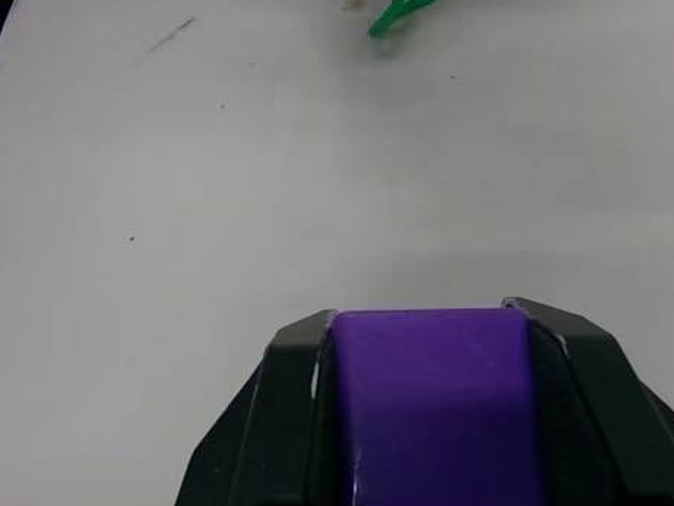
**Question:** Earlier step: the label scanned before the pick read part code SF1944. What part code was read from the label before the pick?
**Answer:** SF1944

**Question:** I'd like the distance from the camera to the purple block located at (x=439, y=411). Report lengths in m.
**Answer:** About 0.075 meters

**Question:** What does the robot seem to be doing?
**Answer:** It seems to be picking up or moving a block over a white surface.

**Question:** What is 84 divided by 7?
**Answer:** 12

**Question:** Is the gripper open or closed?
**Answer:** Closed around a block

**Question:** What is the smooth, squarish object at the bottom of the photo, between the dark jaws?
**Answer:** It looks like a purple block.

